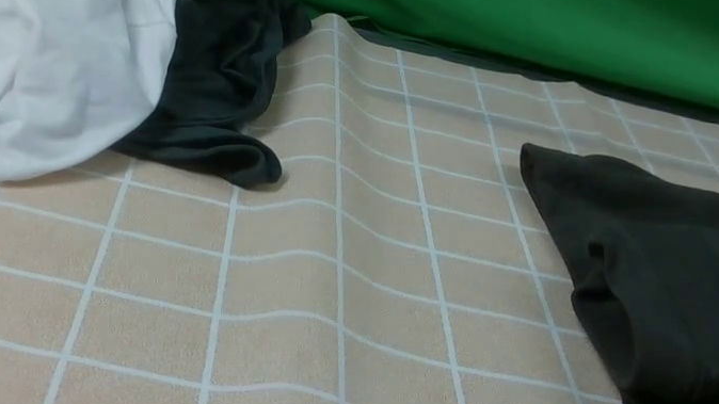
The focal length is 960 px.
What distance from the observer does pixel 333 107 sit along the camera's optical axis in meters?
0.504

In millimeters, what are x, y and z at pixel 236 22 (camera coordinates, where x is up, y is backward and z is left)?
(97, -523, 67)

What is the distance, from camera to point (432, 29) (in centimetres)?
63.8

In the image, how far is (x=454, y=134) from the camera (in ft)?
1.771

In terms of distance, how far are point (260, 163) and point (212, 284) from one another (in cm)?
7.7

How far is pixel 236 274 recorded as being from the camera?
0.376m

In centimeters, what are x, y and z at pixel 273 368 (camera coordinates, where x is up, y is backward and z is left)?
(-5.9, -33.5, 3.0)

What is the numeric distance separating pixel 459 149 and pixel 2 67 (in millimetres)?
241

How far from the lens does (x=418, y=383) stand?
352mm

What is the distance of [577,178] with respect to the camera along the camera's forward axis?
0.494 meters

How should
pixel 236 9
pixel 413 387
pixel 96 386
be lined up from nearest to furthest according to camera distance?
pixel 96 386 < pixel 413 387 < pixel 236 9

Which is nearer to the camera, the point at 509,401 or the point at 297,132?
the point at 509,401

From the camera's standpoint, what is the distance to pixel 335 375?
13.40 inches

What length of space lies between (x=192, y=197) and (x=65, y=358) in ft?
0.396

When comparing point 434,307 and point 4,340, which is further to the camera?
point 434,307

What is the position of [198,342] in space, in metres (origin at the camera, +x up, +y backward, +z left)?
(-0.050, -0.336, 0.057)

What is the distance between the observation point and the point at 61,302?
335 mm

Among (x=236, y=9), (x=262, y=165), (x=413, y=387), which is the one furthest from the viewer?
(x=236, y=9)

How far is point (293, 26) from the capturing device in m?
0.578

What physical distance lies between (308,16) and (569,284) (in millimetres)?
283

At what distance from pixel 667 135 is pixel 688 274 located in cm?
23.4

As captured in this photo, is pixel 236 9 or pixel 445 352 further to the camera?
pixel 236 9

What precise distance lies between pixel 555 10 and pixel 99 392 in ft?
1.446
